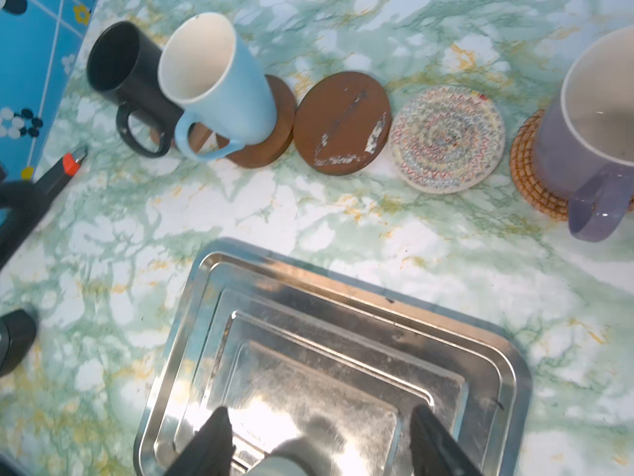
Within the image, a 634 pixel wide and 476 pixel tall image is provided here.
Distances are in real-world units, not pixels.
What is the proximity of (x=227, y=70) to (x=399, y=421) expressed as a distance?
321mm

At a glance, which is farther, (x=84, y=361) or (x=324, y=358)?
(x=84, y=361)

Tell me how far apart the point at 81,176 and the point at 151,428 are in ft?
1.197

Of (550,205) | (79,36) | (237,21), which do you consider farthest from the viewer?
(79,36)

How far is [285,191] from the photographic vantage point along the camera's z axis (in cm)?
36.0

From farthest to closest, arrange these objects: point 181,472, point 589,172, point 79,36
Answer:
point 79,36 > point 589,172 > point 181,472

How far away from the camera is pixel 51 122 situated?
60.7 centimetres

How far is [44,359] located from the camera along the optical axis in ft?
1.437

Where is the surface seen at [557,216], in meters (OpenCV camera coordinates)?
(0.201, -0.017, 0.262)

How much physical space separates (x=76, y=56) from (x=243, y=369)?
67.3 centimetres

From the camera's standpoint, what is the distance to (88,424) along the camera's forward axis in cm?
39.1

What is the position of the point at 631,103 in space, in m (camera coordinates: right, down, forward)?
(0.236, -0.095, 0.235)

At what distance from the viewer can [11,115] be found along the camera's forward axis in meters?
0.554

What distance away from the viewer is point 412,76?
0.335 meters

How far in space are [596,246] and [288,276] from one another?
0.269 meters

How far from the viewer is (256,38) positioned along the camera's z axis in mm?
421

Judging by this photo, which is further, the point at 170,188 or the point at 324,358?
the point at 170,188

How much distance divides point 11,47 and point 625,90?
0.825 meters

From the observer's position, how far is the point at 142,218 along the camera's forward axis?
1.400 feet

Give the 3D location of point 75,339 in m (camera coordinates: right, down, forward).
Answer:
(-0.325, 0.129, 0.425)

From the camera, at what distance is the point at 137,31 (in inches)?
13.41

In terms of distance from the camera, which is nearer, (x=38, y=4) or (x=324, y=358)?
(x=324, y=358)

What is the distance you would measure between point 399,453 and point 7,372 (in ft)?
1.749
